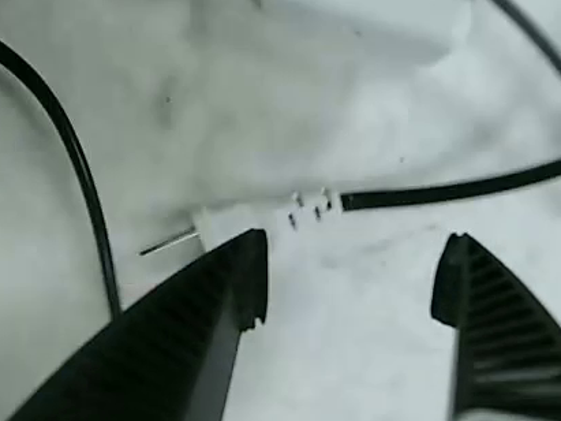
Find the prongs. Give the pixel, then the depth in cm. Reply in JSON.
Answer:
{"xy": [168, 242], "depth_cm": 16.7}

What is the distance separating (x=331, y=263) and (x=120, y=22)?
0.084 meters

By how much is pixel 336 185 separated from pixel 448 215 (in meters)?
0.032

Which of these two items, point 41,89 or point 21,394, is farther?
point 21,394

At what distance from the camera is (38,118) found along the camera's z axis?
0.534 ft

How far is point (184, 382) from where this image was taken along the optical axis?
0.302ft

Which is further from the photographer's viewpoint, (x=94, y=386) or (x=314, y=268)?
(x=314, y=268)

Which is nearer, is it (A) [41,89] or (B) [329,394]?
(A) [41,89]

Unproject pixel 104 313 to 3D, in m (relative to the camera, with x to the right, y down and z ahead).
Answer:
(-0.047, 0.027, 0.170)

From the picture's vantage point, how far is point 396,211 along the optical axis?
16.6cm

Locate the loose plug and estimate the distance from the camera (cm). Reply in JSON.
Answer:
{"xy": [277, 211], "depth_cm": 16.6}

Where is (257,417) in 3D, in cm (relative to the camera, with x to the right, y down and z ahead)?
(-0.6, 5.7, 17.4)

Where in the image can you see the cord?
(477,185)

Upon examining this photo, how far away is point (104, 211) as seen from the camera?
16.6 centimetres

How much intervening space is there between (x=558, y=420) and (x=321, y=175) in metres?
0.095

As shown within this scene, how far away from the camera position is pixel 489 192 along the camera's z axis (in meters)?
0.161

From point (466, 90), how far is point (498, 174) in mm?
24

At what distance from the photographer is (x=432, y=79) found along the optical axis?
161 millimetres

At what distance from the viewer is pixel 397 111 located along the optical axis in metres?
0.162

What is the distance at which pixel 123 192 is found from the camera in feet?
0.542
